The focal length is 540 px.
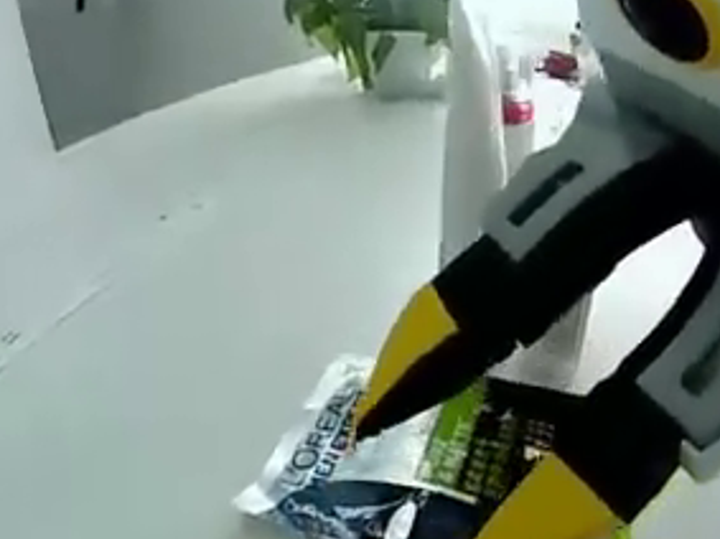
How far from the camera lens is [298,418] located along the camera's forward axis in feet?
0.81

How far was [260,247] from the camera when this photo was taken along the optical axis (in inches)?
16.43

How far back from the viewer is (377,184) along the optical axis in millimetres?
532

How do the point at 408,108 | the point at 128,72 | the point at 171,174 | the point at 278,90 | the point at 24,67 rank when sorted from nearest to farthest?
the point at 171,174
the point at 408,108
the point at 278,90
the point at 24,67
the point at 128,72

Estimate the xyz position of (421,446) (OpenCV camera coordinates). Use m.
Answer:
(0.028, 0.076, 0.224)

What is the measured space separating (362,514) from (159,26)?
3.04 m

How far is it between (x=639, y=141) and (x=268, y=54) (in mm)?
2698

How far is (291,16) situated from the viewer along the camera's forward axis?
36.23 inches

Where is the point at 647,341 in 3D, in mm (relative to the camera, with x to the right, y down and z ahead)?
(64, 12, 107)

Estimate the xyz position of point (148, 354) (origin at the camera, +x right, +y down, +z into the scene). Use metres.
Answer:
(-0.126, 0.048, 0.302)

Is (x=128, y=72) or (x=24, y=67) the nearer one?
(x=24, y=67)

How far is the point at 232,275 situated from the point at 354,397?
16.3cm

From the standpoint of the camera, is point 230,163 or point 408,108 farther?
point 408,108

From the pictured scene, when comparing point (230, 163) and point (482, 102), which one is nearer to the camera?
point (482, 102)

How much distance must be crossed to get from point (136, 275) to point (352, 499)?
27.5 cm

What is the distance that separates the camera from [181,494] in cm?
20.8

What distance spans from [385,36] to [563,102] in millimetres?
351

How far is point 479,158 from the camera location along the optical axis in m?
0.21

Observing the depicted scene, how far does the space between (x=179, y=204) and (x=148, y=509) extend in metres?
0.38

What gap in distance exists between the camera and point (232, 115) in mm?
930

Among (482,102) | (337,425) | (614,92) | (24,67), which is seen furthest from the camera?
(24,67)

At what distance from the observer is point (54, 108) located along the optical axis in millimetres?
3056

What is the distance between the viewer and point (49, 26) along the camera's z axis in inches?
109.01
